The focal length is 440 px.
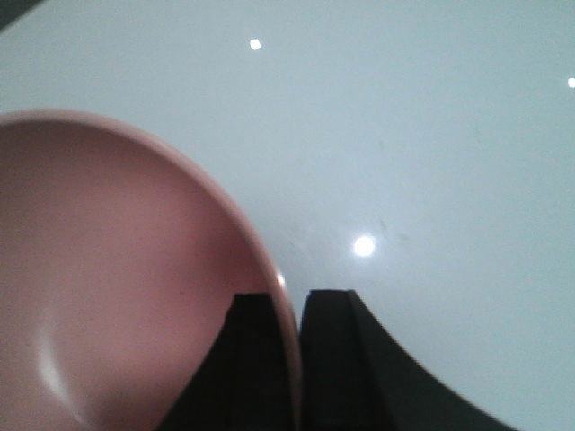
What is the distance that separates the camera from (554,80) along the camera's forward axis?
1.425 feet

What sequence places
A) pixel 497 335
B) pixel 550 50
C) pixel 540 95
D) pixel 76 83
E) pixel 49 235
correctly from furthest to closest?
pixel 76 83
pixel 550 50
pixel 540 95
pixel 497 335
pixel 49 235

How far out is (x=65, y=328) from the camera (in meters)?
0.155

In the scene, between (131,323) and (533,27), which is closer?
(131,323)

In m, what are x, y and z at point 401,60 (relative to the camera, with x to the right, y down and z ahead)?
(0.127, -0.159, 0.489)

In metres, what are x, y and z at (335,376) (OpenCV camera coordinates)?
(0.009, 0.032, 0.084)

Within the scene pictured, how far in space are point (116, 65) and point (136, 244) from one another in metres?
0.494

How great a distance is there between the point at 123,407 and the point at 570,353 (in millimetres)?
279

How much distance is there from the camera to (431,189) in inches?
15.05

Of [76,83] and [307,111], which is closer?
[307,111]

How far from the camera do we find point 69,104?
21.16 inches

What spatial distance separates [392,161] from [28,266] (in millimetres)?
325

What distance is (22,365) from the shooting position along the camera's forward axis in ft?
0.494

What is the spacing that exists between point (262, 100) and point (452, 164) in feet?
0.697

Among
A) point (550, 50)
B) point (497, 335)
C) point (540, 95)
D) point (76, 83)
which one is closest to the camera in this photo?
point (497, 335)

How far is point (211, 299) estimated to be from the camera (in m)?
0.153

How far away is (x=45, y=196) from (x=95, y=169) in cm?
1.9

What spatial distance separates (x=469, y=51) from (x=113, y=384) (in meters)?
0.474

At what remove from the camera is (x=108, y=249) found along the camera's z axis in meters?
0.150

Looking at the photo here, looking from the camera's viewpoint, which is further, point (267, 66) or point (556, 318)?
point (267, 66)

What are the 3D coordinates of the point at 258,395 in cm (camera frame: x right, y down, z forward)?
(-0.5, 3.3, 7.6)

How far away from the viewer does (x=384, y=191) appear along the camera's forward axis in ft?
1.277

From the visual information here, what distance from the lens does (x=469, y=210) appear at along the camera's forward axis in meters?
0.365
